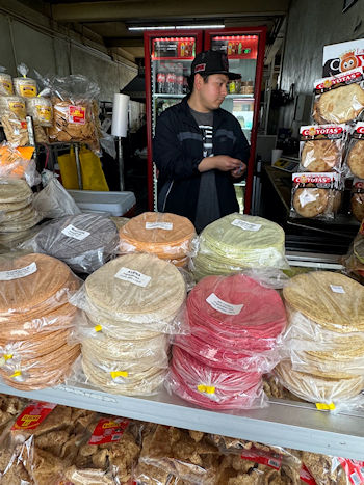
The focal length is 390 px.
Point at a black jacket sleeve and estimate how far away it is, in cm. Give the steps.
Position in the image: (172, 152)
Opposite edges: (158, 118), (182, 179)
Apparent size = √((182 − 158)² + (179 − 118)²) = 66 px
Real size ≈ 39.2 cm
Distance = focal length × real size / apparent size = 390 × 39.2 / 66 = 231.6 cm
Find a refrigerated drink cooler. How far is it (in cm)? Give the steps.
Position in the image: (176, 87)
Opposite edges: (197, 31), (242, 210)
Apparent size = √((242 − 197)² + (210 − 31)²) = 185 px
Real size ≈ 177.4 cm
Distance = focal length × real size / apparent size = 390 × 177.4 / 185 = 374.0 cm
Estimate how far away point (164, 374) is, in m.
1.079
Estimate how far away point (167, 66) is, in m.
3.877
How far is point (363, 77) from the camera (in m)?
1.477
